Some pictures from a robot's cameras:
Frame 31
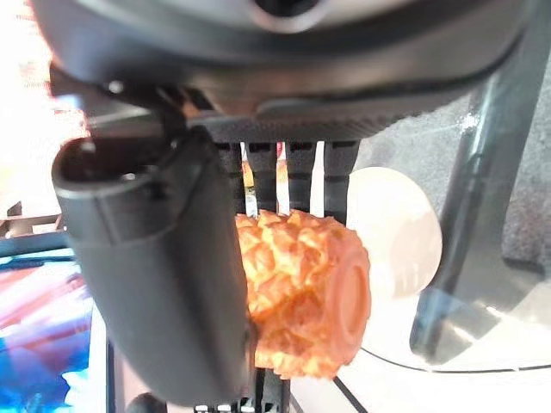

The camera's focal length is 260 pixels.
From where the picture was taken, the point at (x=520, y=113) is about 23.4cm away.
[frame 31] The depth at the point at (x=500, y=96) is 24.1cm.
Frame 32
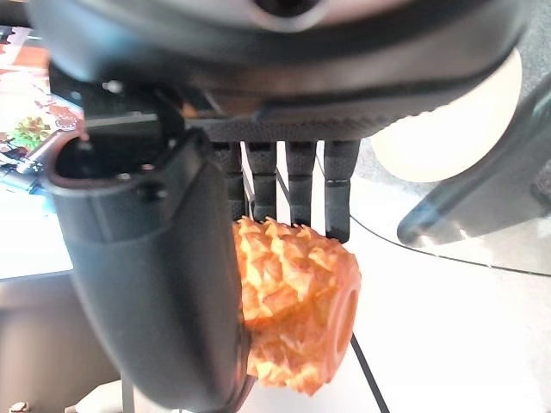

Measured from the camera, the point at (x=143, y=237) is 5.3cm away.
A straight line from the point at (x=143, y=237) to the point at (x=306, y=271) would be 9.5cm long.
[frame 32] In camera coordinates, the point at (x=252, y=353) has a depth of 11.4cm.
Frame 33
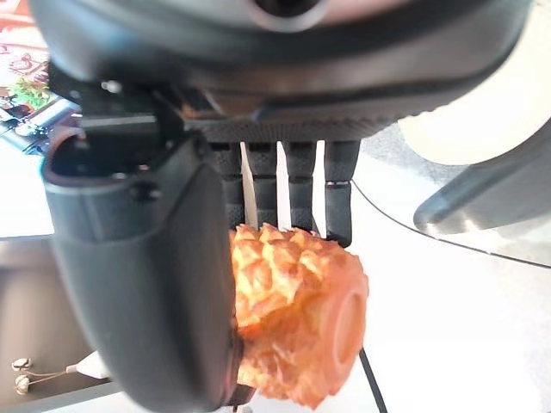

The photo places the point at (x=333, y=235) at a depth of 14.3cm.
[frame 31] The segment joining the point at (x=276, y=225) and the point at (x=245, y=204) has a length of 2.5cm.
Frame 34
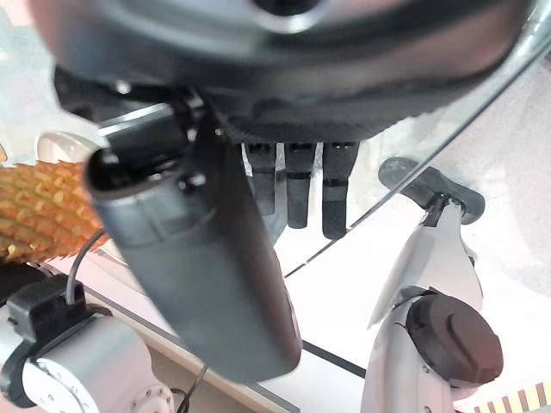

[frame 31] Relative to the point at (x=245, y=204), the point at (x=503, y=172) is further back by 9.1cm.
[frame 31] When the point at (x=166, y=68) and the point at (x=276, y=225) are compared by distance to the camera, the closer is the point at (x=166, y=68).
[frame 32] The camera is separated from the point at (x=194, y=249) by 6.0cm.
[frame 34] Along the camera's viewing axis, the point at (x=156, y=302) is 6.5cm out.
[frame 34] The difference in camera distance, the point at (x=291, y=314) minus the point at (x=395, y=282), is -22.0cm.
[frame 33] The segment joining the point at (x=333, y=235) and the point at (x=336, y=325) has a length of 4.7cm.
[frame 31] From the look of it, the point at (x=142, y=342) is 6.3cm from the camera.
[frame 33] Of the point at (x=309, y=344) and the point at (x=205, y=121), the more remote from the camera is the point at (x=309, y=344).
